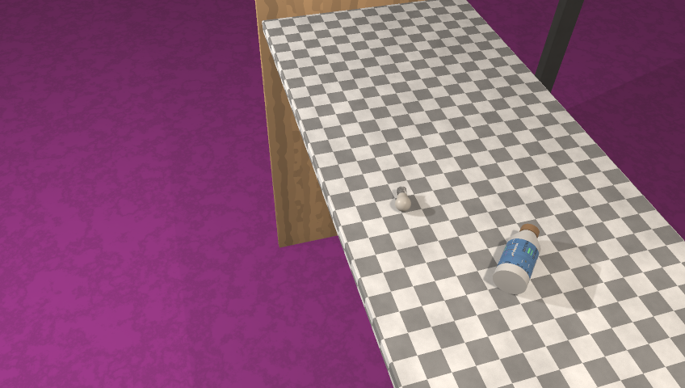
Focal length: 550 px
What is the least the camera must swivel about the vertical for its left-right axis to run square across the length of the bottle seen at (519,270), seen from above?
Approximately 27 degrees.
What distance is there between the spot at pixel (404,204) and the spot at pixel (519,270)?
Approximately 22.2 centimetres.
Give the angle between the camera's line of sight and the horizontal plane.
Approximately 46 degrees.
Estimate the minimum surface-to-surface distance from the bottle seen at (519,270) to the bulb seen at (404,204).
Approximately 17.0 centimetres.
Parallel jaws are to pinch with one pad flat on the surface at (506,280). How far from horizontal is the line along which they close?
Approximately 0 degrees.
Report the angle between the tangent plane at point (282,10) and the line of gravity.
Approximately 0 degrees.
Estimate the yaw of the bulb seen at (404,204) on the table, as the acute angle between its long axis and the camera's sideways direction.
Approximately 90 degrees.
